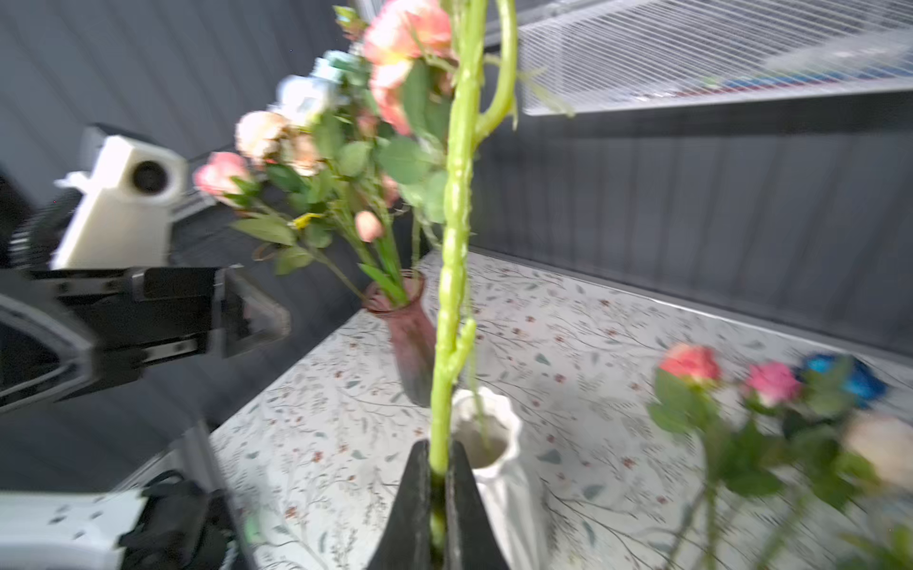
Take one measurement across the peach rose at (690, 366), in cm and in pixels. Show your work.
Real span ~ 4.7 cm
Edges: (688, 381), (693, 346)
Apparent span = sqrt((693 - 688)**2 + (381 - 346)**2) = 35 px
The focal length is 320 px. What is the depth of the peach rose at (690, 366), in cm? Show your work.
Distance = focal length * real span / apparent span = 320 * 4.7 / 35 = 43.0 cm
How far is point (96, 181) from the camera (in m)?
0.183
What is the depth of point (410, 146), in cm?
22.7
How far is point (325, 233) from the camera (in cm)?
42.0
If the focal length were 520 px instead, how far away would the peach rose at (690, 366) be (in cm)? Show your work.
Distance = focal length * real span / apparent span = 520 * 4.7 / 35 = 69.8 cm
